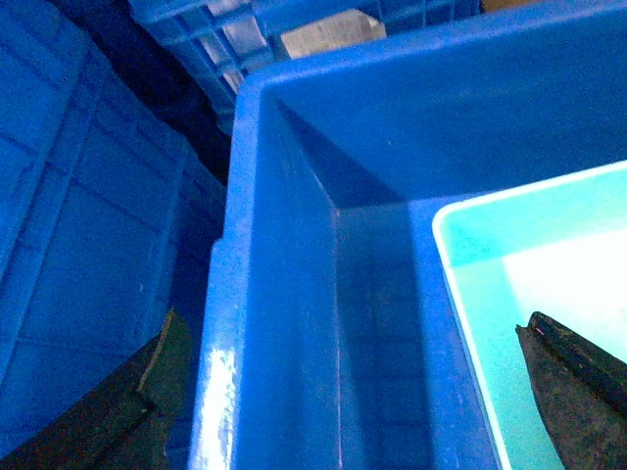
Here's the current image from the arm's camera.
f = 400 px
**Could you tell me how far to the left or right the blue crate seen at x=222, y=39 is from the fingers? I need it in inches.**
Left by 3.9 inches

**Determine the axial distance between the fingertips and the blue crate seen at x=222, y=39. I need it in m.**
~0.340 metres

